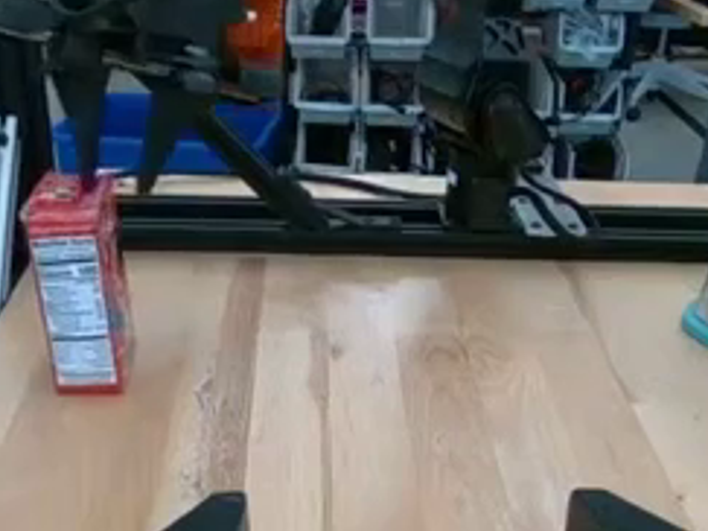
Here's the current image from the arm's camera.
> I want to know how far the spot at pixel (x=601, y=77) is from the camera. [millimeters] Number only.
2446
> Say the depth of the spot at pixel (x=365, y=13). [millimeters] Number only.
2426
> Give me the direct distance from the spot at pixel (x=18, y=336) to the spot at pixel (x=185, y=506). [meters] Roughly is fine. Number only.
0.22
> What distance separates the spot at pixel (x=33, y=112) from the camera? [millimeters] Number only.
711
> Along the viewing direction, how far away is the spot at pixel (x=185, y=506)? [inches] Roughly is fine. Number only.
19
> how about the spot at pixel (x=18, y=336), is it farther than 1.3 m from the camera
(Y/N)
N
